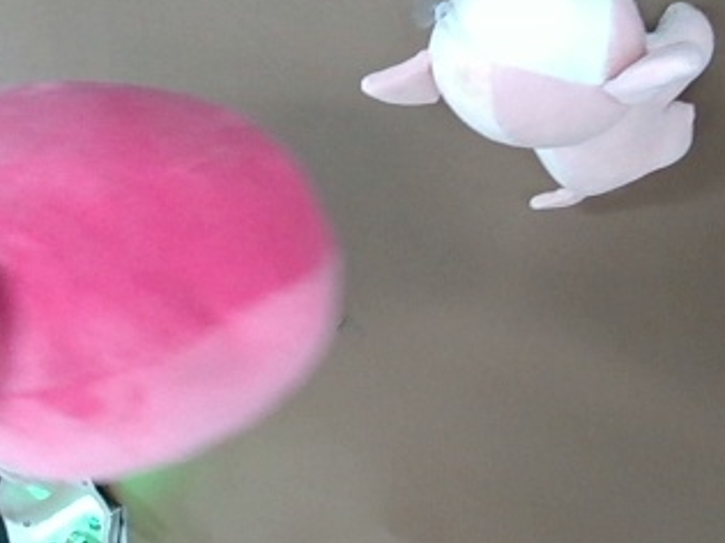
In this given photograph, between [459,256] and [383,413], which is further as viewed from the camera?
[383,413]

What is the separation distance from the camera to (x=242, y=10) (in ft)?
2.349

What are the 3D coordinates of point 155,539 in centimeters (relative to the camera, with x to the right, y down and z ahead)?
(-22.7, 29.4, 97.1)

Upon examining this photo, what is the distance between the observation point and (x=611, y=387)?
61.0 cm

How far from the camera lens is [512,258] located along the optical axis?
0.629m

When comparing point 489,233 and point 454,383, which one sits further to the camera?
point 454,383

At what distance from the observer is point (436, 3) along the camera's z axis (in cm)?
44.4

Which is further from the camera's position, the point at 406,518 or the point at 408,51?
the point at 406,518

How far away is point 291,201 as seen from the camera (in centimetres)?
40.8

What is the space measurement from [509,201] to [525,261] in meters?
0.043

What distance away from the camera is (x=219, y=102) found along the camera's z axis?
29.71 inches

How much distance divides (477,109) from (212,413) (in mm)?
192

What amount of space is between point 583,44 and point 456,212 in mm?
247

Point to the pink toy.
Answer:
(81, 284)

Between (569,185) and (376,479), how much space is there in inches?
13.34

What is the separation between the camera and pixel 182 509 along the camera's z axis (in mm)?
929

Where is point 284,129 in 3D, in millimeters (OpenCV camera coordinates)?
(-64, -115, 721)

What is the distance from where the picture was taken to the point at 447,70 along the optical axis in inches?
17.12
